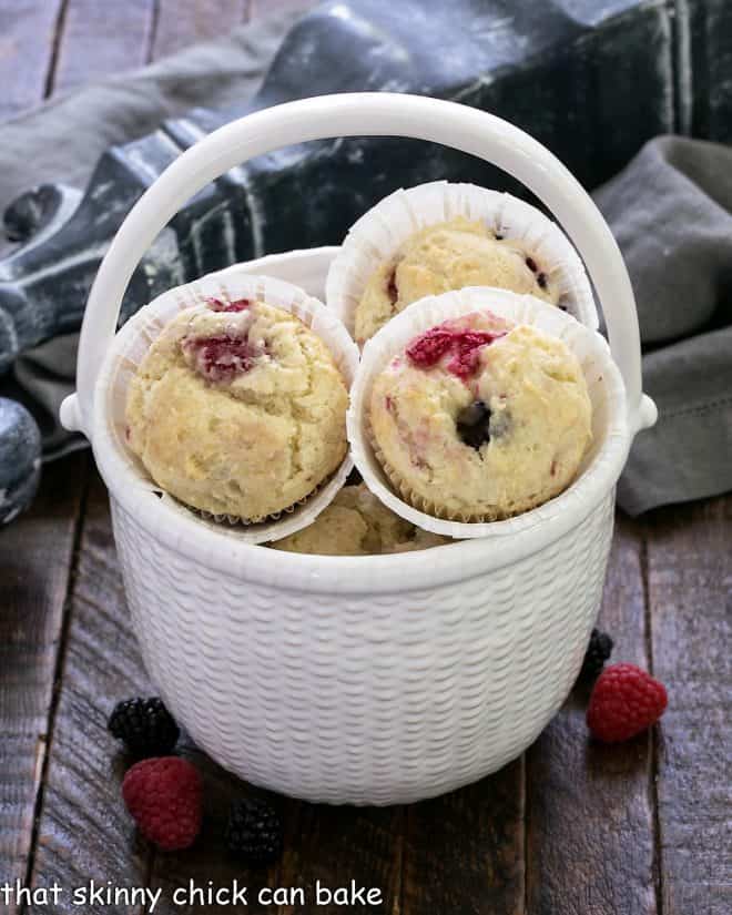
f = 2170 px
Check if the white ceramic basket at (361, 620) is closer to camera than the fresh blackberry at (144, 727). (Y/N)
Y
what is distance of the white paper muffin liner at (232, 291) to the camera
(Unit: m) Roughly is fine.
0.63 m
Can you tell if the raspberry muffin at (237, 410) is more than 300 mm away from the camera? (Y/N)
Y
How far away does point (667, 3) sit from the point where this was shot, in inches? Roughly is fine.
35 in
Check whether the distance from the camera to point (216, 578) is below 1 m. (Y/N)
Y
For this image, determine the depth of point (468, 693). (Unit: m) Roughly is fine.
0.63 m
